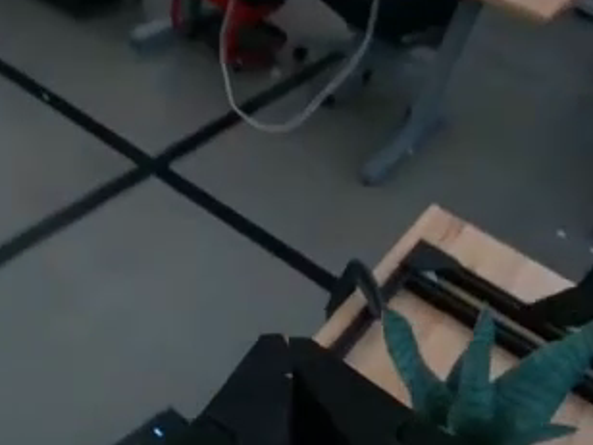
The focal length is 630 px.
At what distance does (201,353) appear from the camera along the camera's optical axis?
168.0 centimetres

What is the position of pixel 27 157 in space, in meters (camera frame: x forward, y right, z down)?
(2.112, -0.942, -0.230)

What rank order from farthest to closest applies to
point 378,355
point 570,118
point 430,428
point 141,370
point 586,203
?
1. point 570,118
2. point 586,203
3. point 141,370
4. point 378,355
5. point 430,428

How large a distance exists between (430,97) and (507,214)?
1.793ft

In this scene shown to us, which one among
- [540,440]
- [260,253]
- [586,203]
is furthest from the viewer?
[586,203]

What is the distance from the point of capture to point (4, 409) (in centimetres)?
141.0

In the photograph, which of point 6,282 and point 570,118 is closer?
point 6,282

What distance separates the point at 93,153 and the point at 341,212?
922mm

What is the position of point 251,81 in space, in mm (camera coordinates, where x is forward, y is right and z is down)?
(2834, -212, -626)

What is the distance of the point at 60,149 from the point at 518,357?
1.843 meters

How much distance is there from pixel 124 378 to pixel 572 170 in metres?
2.224

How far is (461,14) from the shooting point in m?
2.269

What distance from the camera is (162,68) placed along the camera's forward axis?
2752mm

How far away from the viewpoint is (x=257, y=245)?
6.741ft

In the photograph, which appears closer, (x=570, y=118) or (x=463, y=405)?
(x=463, y=405)

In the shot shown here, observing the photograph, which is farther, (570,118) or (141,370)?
(570,118)

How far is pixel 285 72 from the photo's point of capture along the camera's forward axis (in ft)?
9.775

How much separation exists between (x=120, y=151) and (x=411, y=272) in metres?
1.674

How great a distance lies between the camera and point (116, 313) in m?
1.707

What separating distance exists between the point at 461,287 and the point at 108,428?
3.276 ft

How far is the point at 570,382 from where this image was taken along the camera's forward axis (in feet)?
1.611

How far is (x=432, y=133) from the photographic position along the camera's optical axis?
2854 millimetres

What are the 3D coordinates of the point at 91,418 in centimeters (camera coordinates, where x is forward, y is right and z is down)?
(145.3, -50.2, 48.0)
